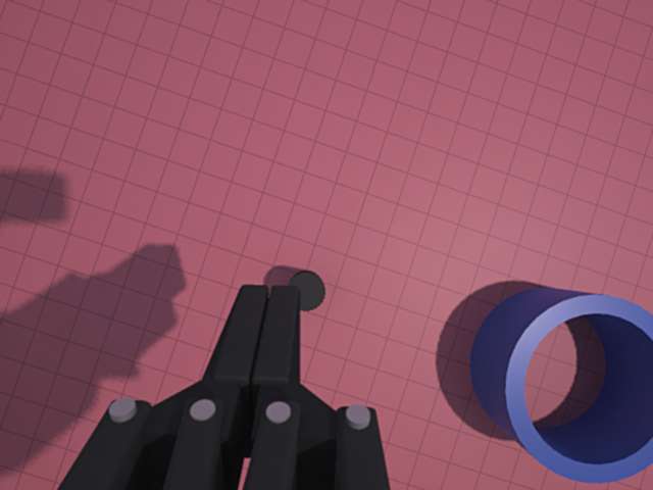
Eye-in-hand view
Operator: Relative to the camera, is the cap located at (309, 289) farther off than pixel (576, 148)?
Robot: No.
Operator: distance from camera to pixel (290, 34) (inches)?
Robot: It's about 10.5 in away.
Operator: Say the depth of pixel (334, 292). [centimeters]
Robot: Pixel (334, 292) sits about 26.5 cm away.
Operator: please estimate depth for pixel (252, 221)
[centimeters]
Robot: Estimated at 26.4 cm.
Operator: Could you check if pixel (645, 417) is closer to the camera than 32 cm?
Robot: Yes.
